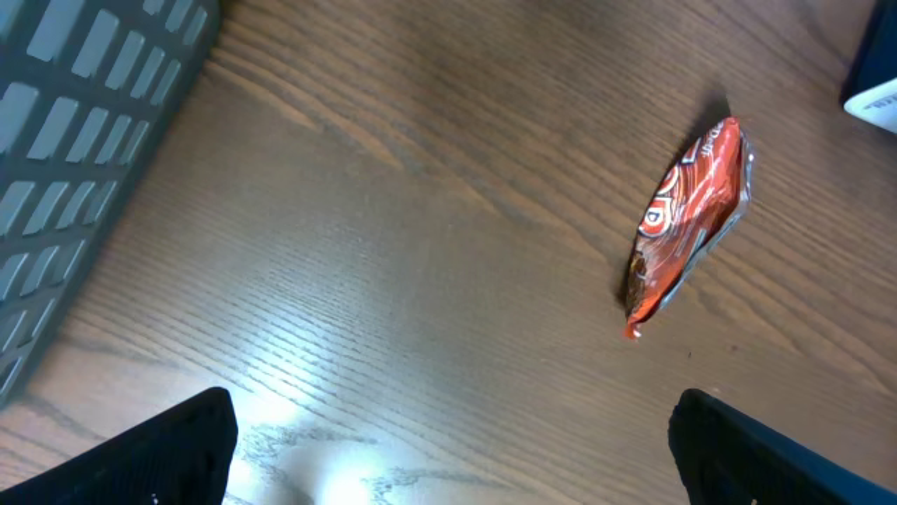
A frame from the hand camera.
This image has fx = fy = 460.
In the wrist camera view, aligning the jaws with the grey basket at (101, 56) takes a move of 14 centimeters to the left and 6 centimeters up.
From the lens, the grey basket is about 18 centimeters away.
